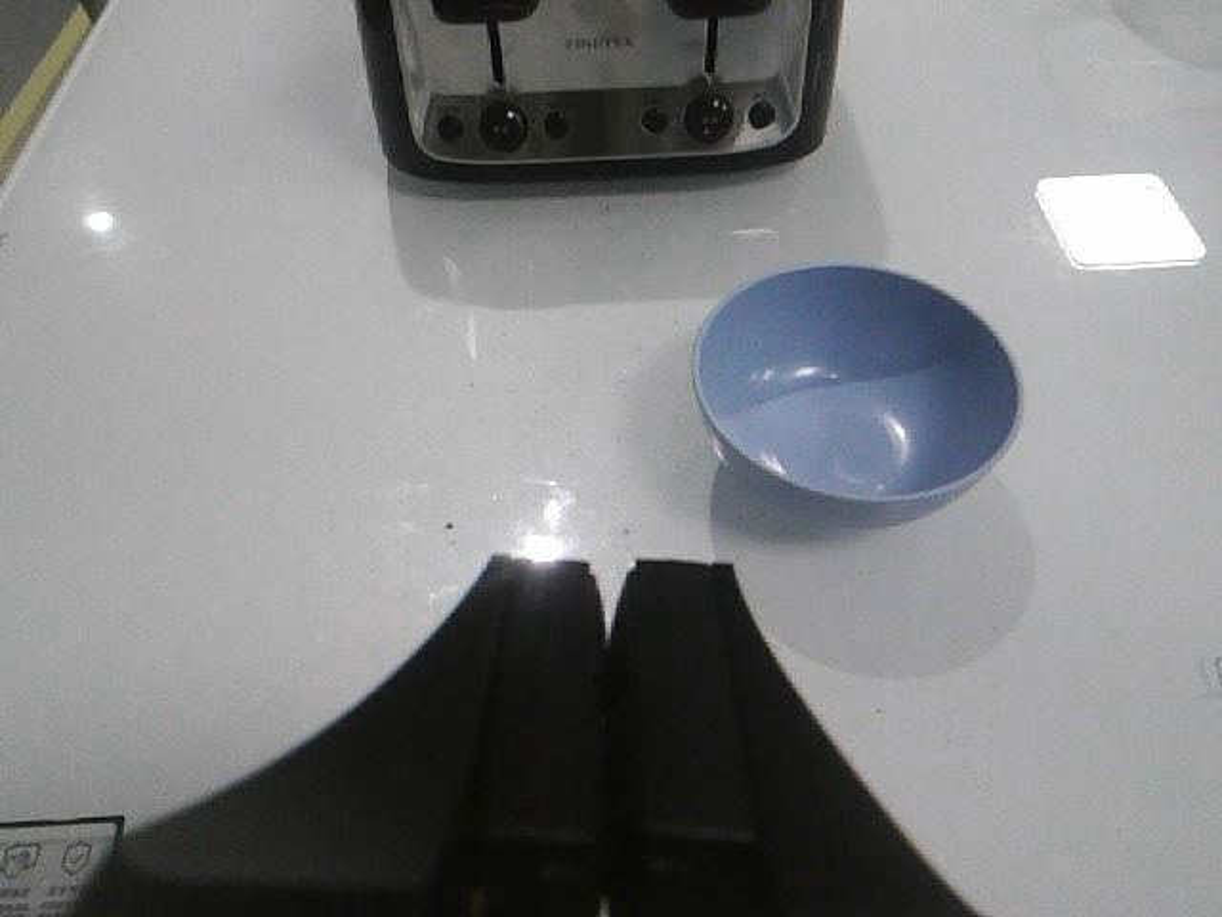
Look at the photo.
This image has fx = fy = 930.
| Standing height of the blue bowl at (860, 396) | 5.6 cm |
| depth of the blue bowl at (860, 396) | 44.8 cm |
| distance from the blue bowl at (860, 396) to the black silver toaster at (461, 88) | 27.2 cm |
